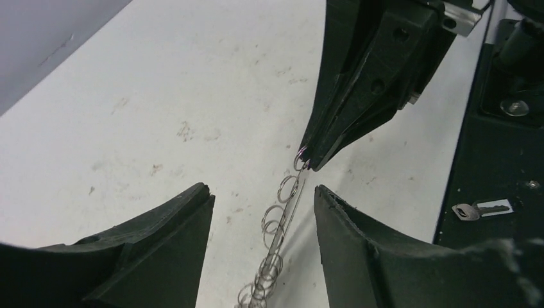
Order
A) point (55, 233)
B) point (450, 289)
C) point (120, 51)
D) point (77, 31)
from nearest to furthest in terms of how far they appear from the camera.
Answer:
point (450, 289)
point (55, 233)
point (120, 51)
point (77, 31)

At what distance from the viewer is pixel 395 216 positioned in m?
0.311

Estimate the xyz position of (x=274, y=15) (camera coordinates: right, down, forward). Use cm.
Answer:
(0.7, -27.2, 52.8)

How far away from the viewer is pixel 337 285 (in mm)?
92

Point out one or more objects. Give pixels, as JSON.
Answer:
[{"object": "chain", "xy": [278, 225]}]

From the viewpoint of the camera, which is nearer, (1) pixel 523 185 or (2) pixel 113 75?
(1) pixel 523 185

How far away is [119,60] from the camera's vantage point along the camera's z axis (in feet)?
1.722

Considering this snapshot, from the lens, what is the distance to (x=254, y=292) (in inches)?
11.50

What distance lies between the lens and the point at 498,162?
0.324 metres

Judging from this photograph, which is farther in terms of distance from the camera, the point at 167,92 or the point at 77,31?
the point at 77,31

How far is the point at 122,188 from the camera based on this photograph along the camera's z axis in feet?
1.250

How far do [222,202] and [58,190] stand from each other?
0.249 meters

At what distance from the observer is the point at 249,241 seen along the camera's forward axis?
1.049ft

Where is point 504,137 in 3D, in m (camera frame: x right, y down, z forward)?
(0.288, -0.024, 0.337)

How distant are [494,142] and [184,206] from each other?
38.7 cm

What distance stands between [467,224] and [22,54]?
767 mm

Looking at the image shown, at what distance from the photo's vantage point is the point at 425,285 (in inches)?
1.78

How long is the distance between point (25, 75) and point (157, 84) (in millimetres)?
291
